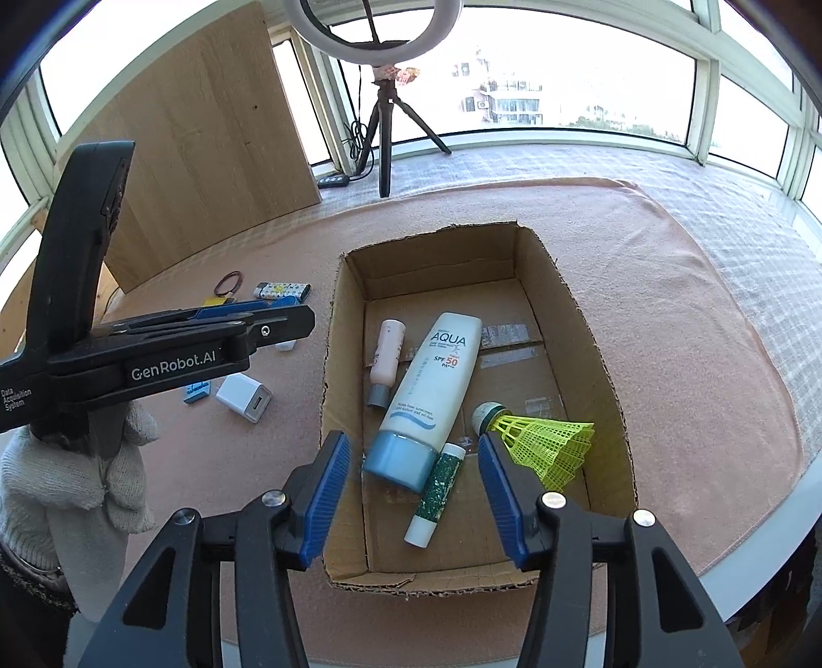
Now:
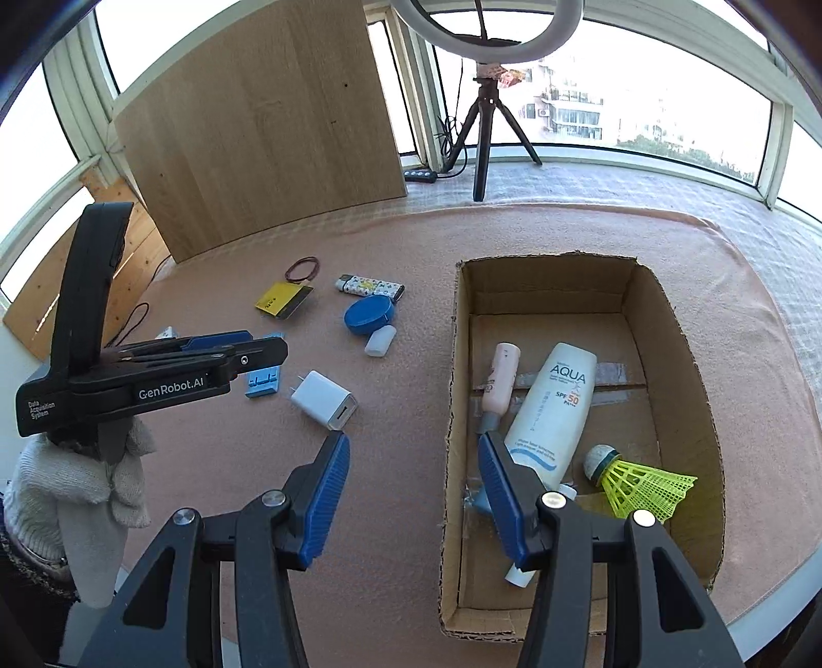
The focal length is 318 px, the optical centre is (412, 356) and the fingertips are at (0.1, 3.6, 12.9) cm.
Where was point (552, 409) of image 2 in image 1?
[430, 373]
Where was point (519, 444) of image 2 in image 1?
[398, 407]
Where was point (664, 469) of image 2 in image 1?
[557, 419]
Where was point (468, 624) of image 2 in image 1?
[361, 580]
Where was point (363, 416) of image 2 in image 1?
[277, 404]
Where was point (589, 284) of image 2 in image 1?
[474, 254]
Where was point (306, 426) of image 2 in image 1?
[232, 420]
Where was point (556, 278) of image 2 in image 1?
[439, 254]
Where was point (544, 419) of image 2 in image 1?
[422, 382]
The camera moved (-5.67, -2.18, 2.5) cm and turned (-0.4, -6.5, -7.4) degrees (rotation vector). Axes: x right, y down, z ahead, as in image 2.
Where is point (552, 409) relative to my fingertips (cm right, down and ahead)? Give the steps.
In image 1: (430, 373)
Lens distortion: too large to triangulate
Estimated depth ≈ 19.2 cm
Right of the camera ≈ 9.2 cm
Down from the camera ≈ 3.5 cm
Offset = (right, down, depth) − fingertips = (9.2, 3.5, 19.2) − (0.1, 3.6, 12.9) = (9.1, -0.1, 6.3) cm
If I closed now, would that point be between the fingertips? no
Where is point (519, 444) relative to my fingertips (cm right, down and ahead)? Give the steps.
In image 1: (398, 407)
Lens distortion: too large to triangulate
Estimated depth ≈ 18.4 cm
Right of the camera ≈ 6.7 cm
Down from the camera ≈ 5.4 cm
Offset = (right, down, depth) − fingertips = (6.7, 5.4, 18.4) − (0.1, 3.6, 12.9) = (6.6, 1.8, 5.5) cm
If I closed now, would that point be between the fingertips? no
